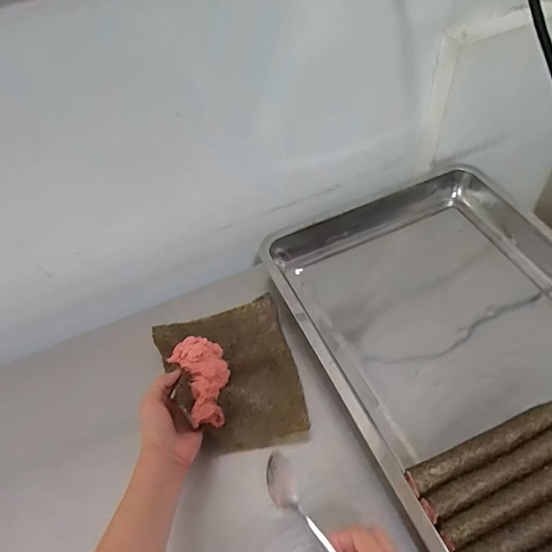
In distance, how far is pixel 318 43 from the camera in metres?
0.542

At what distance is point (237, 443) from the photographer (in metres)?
0.530

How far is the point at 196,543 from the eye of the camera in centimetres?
50.2

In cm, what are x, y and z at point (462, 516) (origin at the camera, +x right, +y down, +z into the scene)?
(18.8, 24.2, 44.7)

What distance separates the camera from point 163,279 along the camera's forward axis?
69.4cm

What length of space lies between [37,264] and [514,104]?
0.750m

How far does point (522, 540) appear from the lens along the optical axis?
0.433 m

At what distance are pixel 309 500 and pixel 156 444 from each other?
18.2 centimetres

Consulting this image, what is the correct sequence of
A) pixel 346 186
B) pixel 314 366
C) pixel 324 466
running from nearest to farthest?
pixel 324 466 → pixel 314 366 → pixel 346 186

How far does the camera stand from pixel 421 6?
55.8 cm

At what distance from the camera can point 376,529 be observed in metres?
0.388

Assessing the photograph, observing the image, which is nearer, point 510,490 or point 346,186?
point 510,490

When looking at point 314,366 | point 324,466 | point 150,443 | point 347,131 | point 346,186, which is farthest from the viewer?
point 346,186

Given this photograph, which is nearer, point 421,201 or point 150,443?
point 150,443

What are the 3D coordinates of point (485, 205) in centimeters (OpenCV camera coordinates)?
(34.2, -11.5, 72.4)

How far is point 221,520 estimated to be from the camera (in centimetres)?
50.7

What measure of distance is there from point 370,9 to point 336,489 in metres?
0.560

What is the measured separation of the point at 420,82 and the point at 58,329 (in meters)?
0.645

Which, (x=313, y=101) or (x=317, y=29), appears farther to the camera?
(x=313, y=101)

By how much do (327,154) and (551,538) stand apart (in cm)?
53.8

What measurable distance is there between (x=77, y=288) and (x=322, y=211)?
1.315 ft

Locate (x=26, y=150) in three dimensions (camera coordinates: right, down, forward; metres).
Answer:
(-0.280, -0.141, 0.498)

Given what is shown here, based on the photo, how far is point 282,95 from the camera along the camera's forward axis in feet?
1.900
